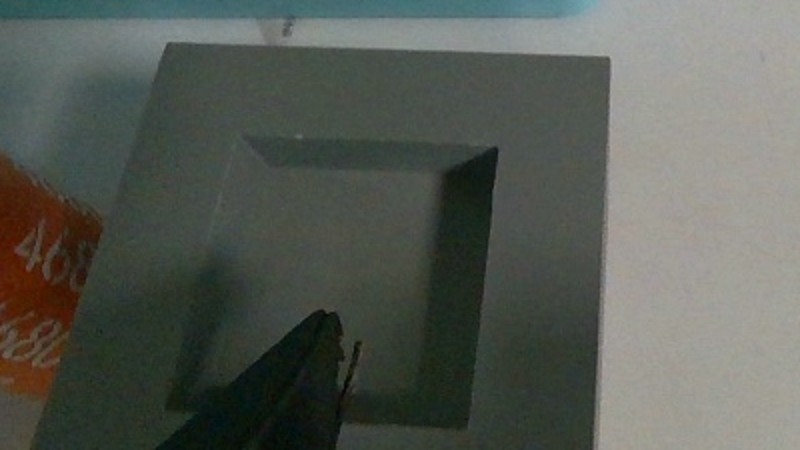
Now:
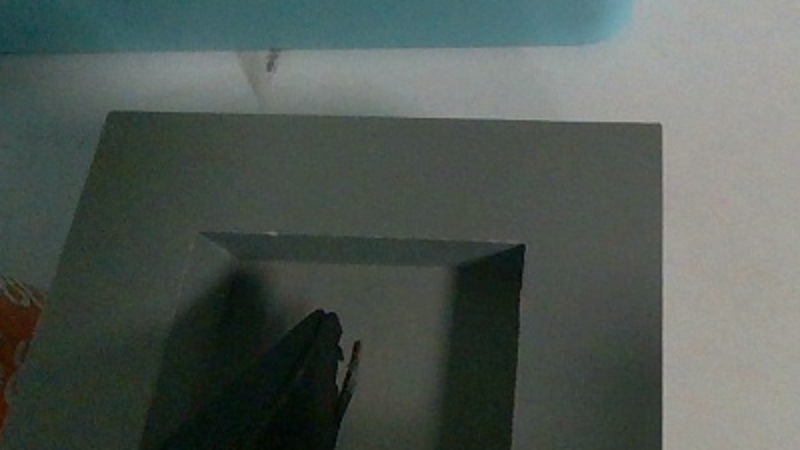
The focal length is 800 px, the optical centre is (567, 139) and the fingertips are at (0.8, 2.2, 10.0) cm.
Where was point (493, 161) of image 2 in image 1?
[473, 84]
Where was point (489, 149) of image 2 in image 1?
[470, 75]
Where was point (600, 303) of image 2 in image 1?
[556, 199]
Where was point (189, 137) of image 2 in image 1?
[230, 63]
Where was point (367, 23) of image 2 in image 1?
out of view
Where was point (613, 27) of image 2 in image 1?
[585, 2]
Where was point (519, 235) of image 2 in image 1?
[493, 140]
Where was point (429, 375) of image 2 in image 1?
[419, 260]
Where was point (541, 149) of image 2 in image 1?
[510, 75]
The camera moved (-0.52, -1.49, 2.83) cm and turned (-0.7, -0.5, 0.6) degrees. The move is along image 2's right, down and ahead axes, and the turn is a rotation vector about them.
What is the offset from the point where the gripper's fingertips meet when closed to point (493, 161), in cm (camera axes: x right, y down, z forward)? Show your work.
Match in image 1: (473, 84)
Lens distortion: small
With the camera's turn undone = (473, 84) rotated by (0.7, 0.5, -0.6) degrees = (479, 75)
Shift in y = 75 - 161 = -86 px
Pixels from centre = 75 - 139 = -64 px
Depth = (focal length * move down - pixels from centre * move ahead) / shift = (800 * (-1.49) - (-64) * 2.83) / (-86) = (-1192 - (-181.12)) / (-86) = -1010.88 / (-86) = 11.8 cm
Right of the camera = (x - centre x) * depth / focal length = (493 - 567) * 11.8 / 800 = -1.1 cm
Down from the camera = (y - centre y) * depth / focal length = (161 - 139) * 11.8 / 800 = 0.3 cm
From the fingertips = (right, down, depth) - fingertips = (-1.1, 0.3, 11.8) - (0.8, 2.2, 10.0) = (-1.9, -1.9, 1.8) cm
Is that point where the fingertips would close? no
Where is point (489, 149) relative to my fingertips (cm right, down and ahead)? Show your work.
Match in image 1: (470, 75)
Lens distortion: small
With the camera's turn undone = (470, 75) rotated by (0.7, 0.5, -0.6) degrees = (476, 66)
Shift in y = 66 - 149 = -83 px
Pixels from centre = 66 - 139 = -73 px
Depth = (focal length * move down - pixels from centre * move ahead) / shift = (800 * (-1.49) - (-73) * 2.83) / (-83) = (-1192 - (-206.59)) / (-83) = -985.41 / (-83) = 11.9 cm
Right of the camera = (x - centre x) * depth / focal length = (489 - 567) * 11.9 / 800 = -1.2 cm
Down from the camera = (y - centre y) * depth / focal length = (149 - 139) * 11.9 / 800 = 0.1 cm
From the fingertips = (right, down, depth) - fingertips = (-1.2, 0.1, 11.9) - (0.8, 2.2, 10.0) = (-2.0, -2.1, 1.9) cm
Is that point where the fingertips would close? no
